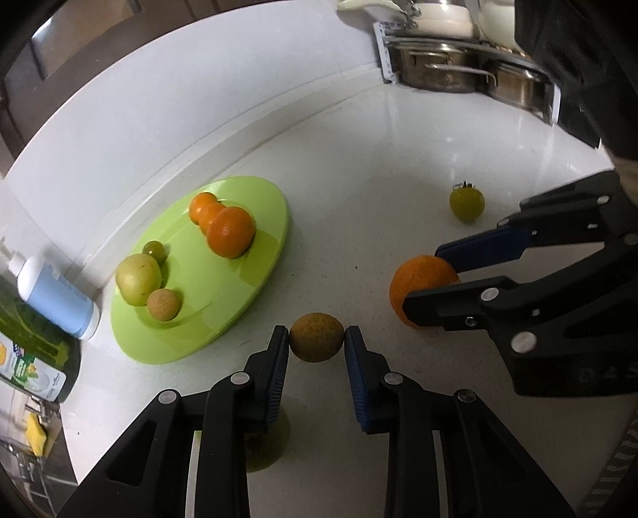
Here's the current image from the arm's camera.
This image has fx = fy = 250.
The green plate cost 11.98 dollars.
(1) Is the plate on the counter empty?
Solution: No, it has fruit on it.
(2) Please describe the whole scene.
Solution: Two black grippers are working over a white kitchen counter, each near a piece of round fruit. A green plate with several fruits sits on the counter, and a small yellow-green fruit lies apart from it. Bottles stand at the left edge, and metal pots sit on a rack at the back.
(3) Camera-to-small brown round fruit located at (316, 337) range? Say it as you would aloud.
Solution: Four inches.
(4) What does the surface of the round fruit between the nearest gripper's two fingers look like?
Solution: Its brown skin is mottled with small darker specks.
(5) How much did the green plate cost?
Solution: The green plate cost 11.98 dollars.
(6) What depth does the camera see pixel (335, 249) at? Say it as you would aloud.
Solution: Seven inches.
